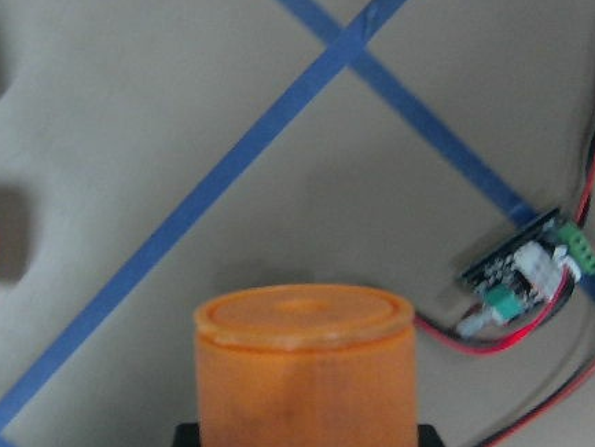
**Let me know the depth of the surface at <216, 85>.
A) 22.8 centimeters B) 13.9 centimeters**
A

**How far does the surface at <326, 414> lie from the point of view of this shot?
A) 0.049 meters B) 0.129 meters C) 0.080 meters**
B

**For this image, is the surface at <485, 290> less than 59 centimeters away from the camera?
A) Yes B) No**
A

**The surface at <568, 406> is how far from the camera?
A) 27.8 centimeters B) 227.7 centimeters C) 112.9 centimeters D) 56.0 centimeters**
A

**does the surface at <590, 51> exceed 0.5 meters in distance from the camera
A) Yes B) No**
B

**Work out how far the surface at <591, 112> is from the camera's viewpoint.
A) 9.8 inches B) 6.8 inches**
A

